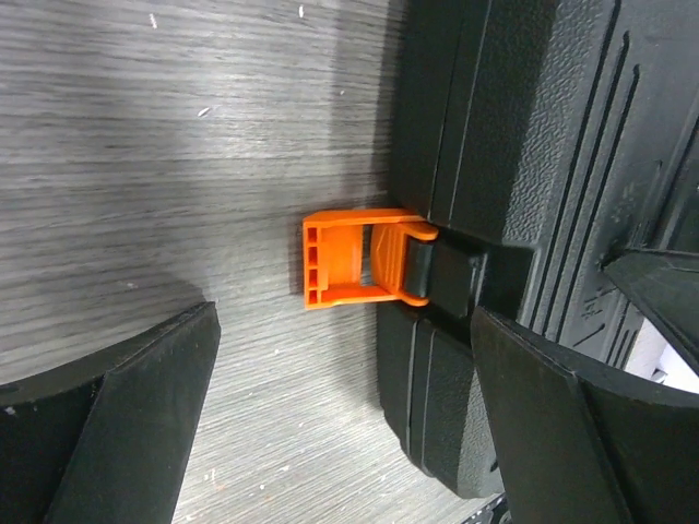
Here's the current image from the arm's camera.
[request] What's the forward offset of the orange latch seen at (333, 234) from the fingertips along the tool axis? Answer in millimeters.
[reply] 30
[request] How far should you strafe to line up with the orange latch seen at (333, 234)? Answer in millimeters.
[reply] left: 4
